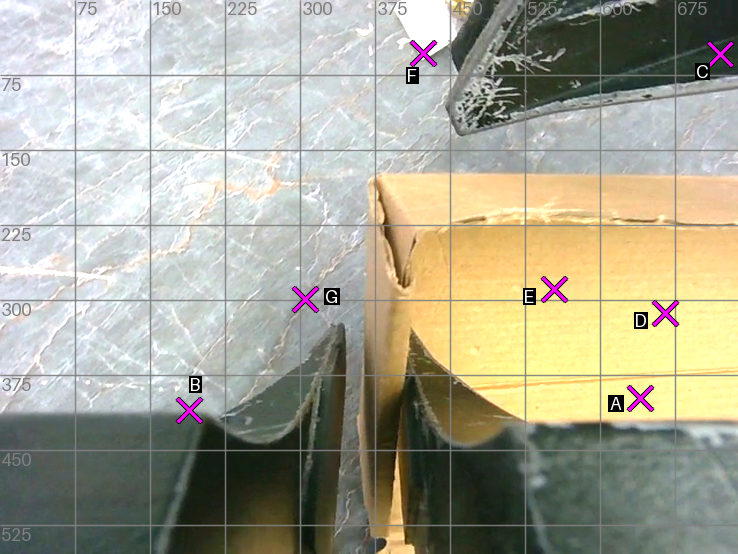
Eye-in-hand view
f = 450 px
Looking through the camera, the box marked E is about 164 millimetres away.
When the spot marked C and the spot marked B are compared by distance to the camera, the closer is the spot marked C.
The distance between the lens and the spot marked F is 267 millimetres.
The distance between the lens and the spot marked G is 190 millimetres.
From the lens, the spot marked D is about 172 millimetres away.
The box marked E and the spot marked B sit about 140 millimetres from each other.
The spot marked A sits 180 millimetres from the camera.
